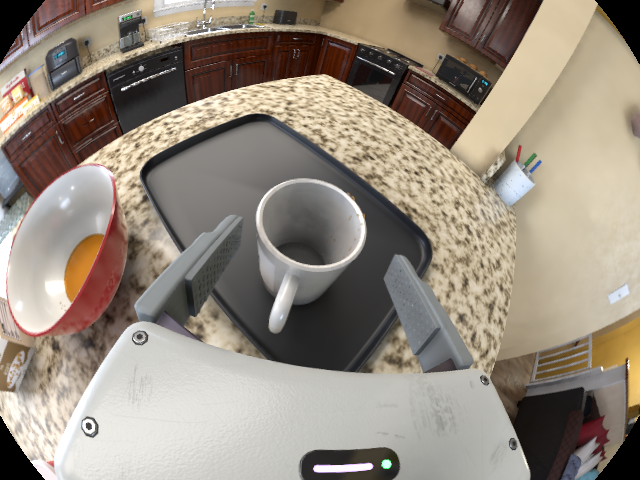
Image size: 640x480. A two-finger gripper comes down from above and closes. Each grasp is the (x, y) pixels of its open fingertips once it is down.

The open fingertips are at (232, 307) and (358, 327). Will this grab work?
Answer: No

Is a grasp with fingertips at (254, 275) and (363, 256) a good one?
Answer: Yes

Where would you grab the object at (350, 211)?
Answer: [[247, 245], [358, 264]]

